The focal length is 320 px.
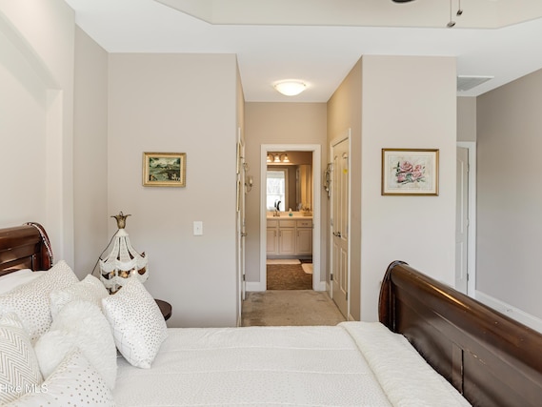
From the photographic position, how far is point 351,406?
1110mm

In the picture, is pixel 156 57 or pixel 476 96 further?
pixel 476 96

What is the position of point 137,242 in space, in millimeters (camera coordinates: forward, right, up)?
(2811, -1184, -346)

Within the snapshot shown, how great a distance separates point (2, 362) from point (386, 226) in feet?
9.08

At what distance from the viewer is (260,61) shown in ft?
10.0

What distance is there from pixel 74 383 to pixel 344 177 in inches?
125

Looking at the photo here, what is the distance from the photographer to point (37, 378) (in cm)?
95

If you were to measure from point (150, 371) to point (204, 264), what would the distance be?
1520mm

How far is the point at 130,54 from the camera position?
2794 mm

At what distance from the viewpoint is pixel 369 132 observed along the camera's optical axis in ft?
9.64

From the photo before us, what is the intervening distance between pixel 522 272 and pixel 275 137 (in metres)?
3.25

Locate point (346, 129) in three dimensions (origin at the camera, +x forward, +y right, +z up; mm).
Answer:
(3473, 814, 806)

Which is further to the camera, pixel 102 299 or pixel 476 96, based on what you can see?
pixel 476 96

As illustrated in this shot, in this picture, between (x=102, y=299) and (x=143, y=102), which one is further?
(x=143, y=102)

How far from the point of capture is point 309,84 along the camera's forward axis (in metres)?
3.70

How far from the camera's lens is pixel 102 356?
3.82 ft

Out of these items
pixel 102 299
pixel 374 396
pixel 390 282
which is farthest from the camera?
pixel 390 282

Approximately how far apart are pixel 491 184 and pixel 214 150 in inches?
131

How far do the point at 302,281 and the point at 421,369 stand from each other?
3.83m

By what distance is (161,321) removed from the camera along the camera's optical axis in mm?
1543

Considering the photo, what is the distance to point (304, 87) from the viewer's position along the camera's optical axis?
3.61 meters

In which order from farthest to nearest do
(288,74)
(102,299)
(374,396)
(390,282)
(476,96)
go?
(476,96), (288,74), (390,282), (102,299), (374,396)

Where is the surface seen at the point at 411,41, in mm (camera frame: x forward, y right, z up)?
(2672, 1171, 1346)
